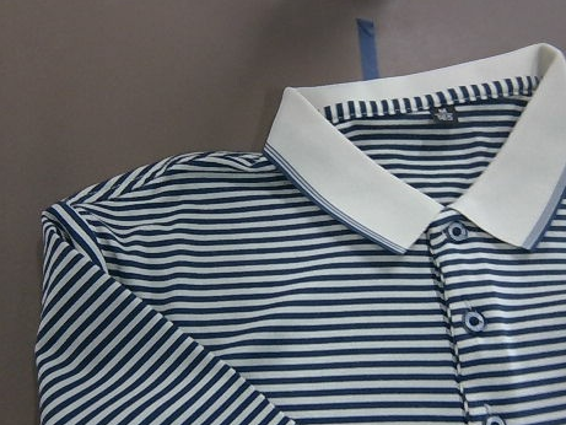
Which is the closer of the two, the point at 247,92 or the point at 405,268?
The point at 405,268
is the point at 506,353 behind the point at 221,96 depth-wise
No
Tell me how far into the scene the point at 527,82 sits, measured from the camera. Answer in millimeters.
Approx. 334 millimetres
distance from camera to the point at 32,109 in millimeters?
Approx. 334 millimetres
